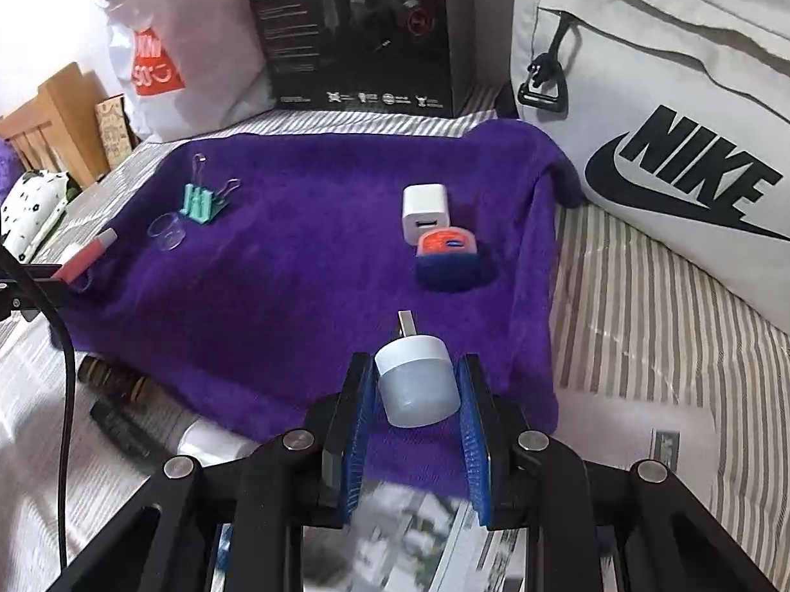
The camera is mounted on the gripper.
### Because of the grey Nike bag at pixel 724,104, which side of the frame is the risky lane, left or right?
Right

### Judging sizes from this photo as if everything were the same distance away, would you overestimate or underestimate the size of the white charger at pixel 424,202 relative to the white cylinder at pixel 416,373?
Underestimate

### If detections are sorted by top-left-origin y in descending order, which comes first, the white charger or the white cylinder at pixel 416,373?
The white cylinder

